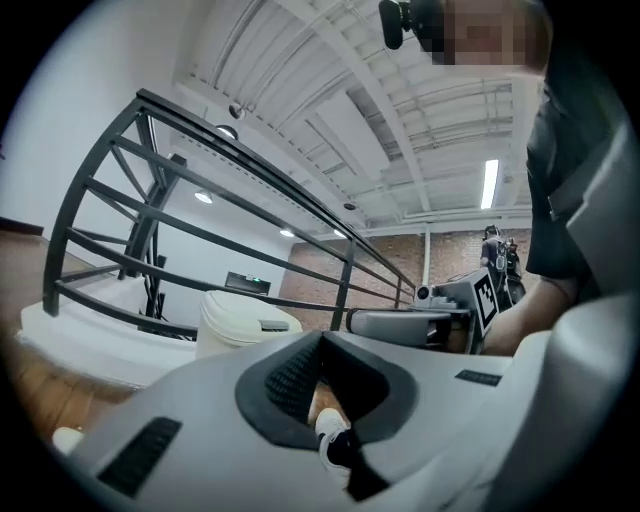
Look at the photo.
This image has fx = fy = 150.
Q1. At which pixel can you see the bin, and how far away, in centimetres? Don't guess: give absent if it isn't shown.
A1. (243, 320), 28 centimetres

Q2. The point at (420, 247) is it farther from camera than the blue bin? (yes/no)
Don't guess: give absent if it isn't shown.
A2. absent

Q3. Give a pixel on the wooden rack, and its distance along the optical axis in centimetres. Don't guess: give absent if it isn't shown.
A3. absent

